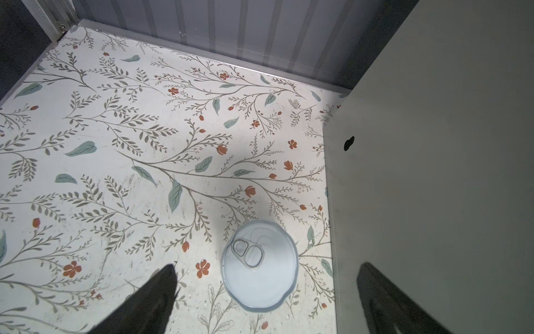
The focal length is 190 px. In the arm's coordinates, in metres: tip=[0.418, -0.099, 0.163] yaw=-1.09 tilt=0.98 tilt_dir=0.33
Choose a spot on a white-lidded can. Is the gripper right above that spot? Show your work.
White-lidded can: at (260, 255)
Going straight down, the gripper lands at: (245, 276)
Error right in the picture ≈ 0.014 m
Error up in the picture ≈ 0.016 m
Picture right, in the arm's axes = (cos(yaw), sin(yaw)) = (cos(-1.09), sin(-1.09)) = (0.462, -0.887)
Picture up, in the arm's axes = (-sin(yaw), cos(yaw)) = (0.887, 0.462)
Move = error right × picture right + error up × picture up = 0.014 × (0.462, -0.887) + 0.016 × (0.887, 0.462) = (0.021, -0.005) m
Target = tip + move = (0.418, -0.099) + (0.021, -0.005) = (0.439, -0.104) m
Length of the move = √(0.021² + (-0.005)²) = 0.022 m
Lined up (within 0.02 m)? 0.022 ≥ 0.02, so no
